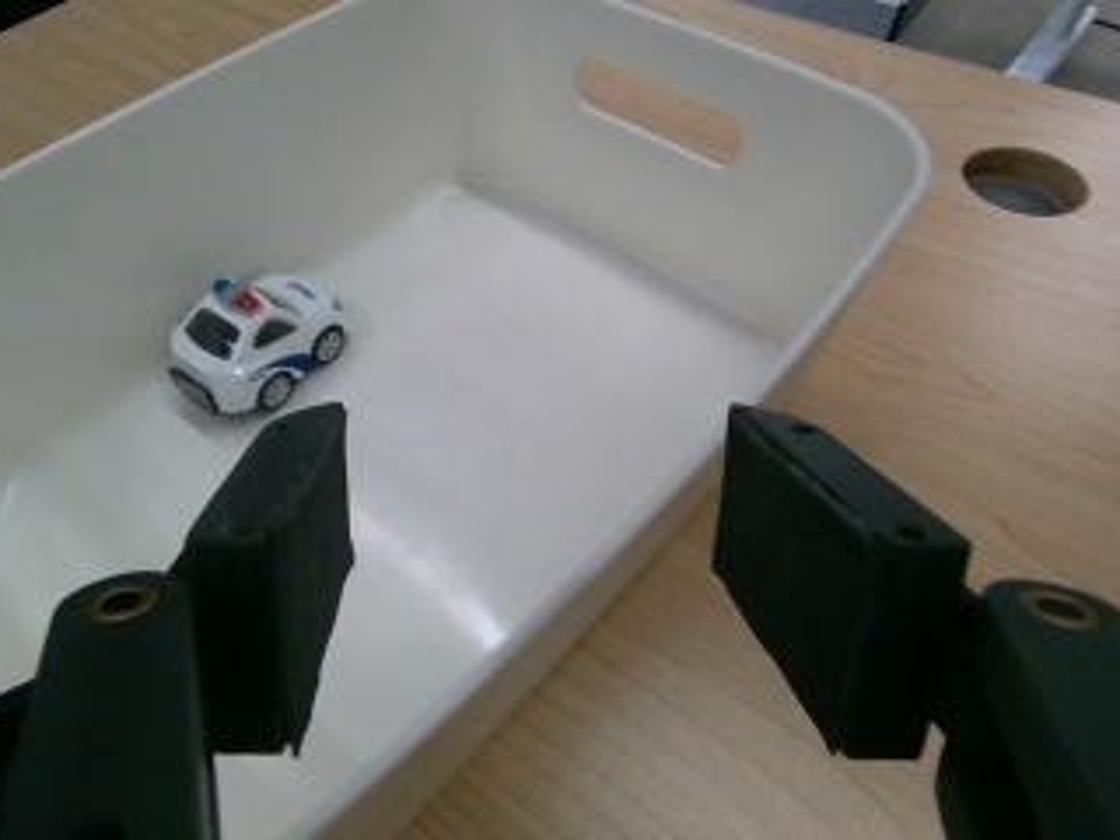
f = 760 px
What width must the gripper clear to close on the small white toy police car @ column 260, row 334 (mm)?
The real width of the small white toy police car @ column 260, row 334 is roughly 42 millimetres.
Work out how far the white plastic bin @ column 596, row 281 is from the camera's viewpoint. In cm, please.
Seen from the camera, the white plastic bin @ column 596, row 281 lies at a depth of 30.9 centimetres.
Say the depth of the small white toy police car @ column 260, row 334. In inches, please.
The small white toy police car @ column 260, row 334 sits 10.3 inches from the camera.
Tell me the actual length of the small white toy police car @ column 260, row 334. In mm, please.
The true length of the small white toy police car @ column 260, row 334, not its pixel size, is 62 millimetres.
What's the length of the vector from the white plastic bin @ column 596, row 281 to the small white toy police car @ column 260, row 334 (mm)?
A string stretched from the white plastic bin @ column 596, row 281 to the small white toy police car @ column 260, row 334 would measure 135 millimetres.
